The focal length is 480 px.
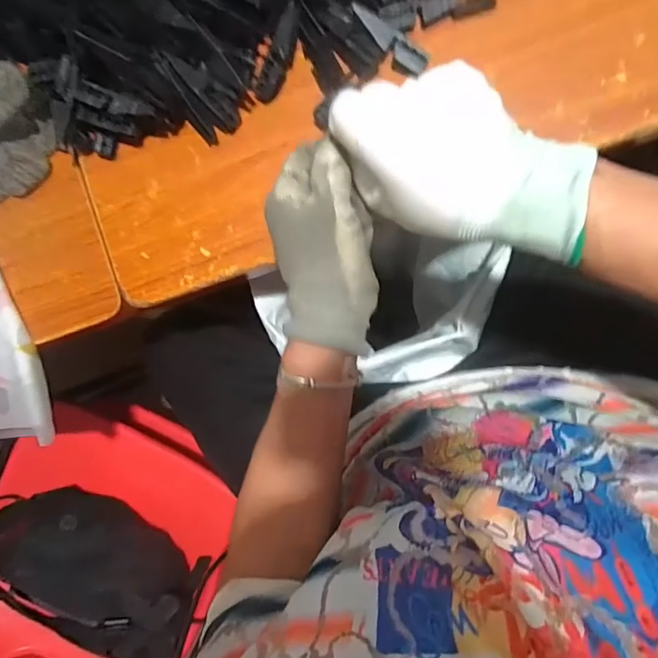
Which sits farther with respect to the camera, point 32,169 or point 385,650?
point 32,169

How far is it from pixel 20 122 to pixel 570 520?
49.5 centimetres

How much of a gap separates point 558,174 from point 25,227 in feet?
1.411

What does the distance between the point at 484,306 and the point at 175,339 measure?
36.9cm

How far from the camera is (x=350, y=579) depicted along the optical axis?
0.828 feet

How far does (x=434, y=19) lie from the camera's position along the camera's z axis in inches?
14.62

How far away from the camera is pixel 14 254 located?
440mm

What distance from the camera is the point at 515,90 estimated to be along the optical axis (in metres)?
0.365

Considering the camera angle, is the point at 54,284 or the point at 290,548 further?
the point at 54,284

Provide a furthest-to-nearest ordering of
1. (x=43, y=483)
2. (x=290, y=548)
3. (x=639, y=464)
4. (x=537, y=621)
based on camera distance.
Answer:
(x=43, y=483), (x=290, y=548), (x=639, y=464), (x=537, y=621)

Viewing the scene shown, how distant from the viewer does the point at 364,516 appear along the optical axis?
0.299 meters

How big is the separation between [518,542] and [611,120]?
0.308 metres

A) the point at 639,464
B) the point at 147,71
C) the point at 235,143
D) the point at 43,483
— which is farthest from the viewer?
the point at 43,483

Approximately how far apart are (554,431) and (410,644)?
15.5cm

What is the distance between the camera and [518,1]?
1.199 feet

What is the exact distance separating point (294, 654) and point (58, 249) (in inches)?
14.78

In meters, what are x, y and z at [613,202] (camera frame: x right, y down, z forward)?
(0.143, -0.062, 0.237)

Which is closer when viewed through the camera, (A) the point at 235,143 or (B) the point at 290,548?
(B) the point at 290,548

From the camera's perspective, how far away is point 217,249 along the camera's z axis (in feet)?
1.330

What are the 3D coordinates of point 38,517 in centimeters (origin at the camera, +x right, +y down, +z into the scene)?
(-36.8, 24.2, 60.6)

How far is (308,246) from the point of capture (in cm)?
28.9

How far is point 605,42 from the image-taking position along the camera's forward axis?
0.355 metres

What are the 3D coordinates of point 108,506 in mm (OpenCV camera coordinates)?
(-276, 225, 595)
